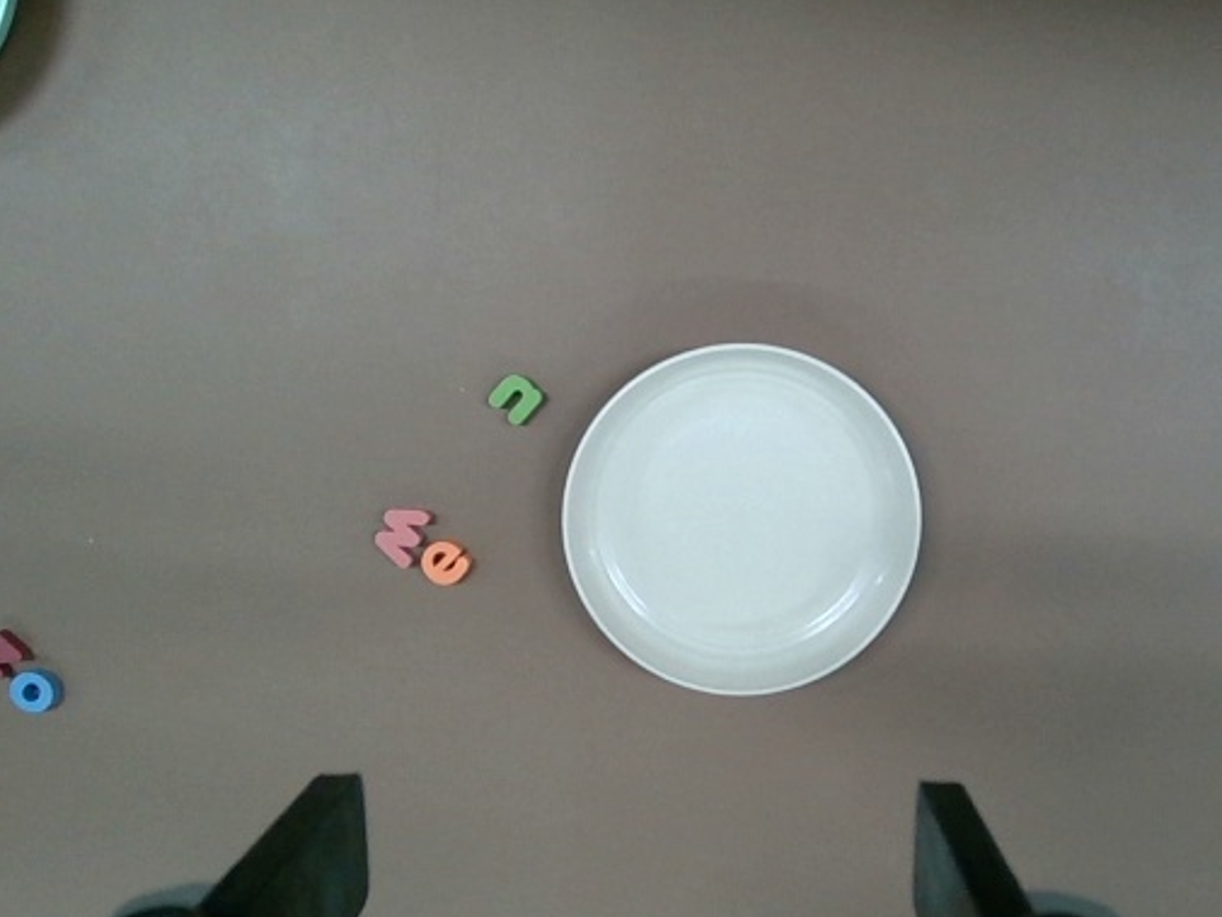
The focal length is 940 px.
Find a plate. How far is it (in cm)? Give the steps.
Location: (744, 487)
Endpoints: (565, 518), (920, 518)
Size in pixels = 920 − 565 = 355 px
Physical size ≈ 19.8 cm
Depth = focal length × physical size ÷ size in pixels = 940 × 19.8 ÷ 355 = 52.4 cm
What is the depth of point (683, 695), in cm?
55.8
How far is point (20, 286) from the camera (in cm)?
52.6
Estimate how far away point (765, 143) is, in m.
0.514
